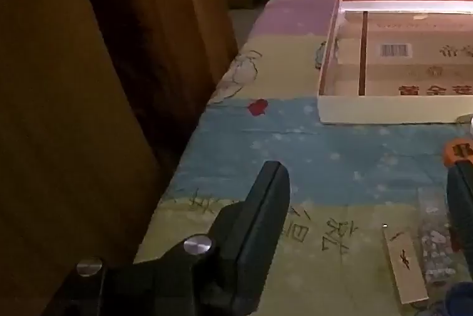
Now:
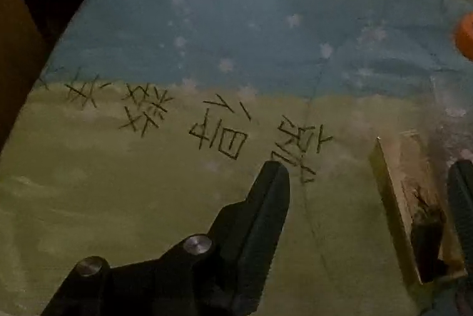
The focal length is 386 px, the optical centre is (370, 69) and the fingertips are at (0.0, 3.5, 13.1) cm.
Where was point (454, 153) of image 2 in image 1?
[427, 233]
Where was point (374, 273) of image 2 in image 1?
[381, 303]
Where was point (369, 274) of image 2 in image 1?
[378, 304]
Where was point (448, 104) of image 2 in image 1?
[427, 205]
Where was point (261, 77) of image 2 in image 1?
[315, 194]
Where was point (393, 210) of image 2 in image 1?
[391, 269]
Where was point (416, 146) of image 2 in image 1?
[407, 232]
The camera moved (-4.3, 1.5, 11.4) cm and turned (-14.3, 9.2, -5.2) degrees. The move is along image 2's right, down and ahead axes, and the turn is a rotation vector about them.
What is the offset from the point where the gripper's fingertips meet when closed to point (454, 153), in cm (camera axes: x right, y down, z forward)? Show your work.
In image 1: (427, 233)
Lens distortion: significant, but it mostly cancels in the depth
With the camera's turn undone = (427, 233) rotated by (14.3, -9.2, 5.2) degrees = (353, 129)
Shift in x = 353 - 454 = -101 px
Pixels from centre = 353 - 370 = -17 px
Depth = (focal length * move right - pixels from centre * move ahead) / shift = (386 * (-4.3) - (-17) * 11.4) / (-101) = (-1659.8 - (-193.8)) / (-101) = -1466 / (-101) = 14.5 cm
Right of the camera: about 3.3 cm
Down from the camera: about 3.3 cm
From the fingertips = (right, down, depth) - fingertips = (3.3, 3.3, 14.5) - (0.0, 3.5, 13.1) = (3.3, -0.2, 1.4) cm
Would the fingertips close on that exact spot? no
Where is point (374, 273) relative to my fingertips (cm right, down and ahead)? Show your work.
In image 1: (381, 303)
Lens distortion: too large to triangulate
Estimated depth: about 12.9 cm
Right of the camera: about 0.1 cm
Down from the camera: about 7.5 cm
From the fingertips = (right, down, depth) - fingertips = (0.1, 7.5, 12.9) - (0.0, 3.5, 13.1) = (0.1, 4.0, -0.2) cm
Would the fingertips close on that exact spot? no
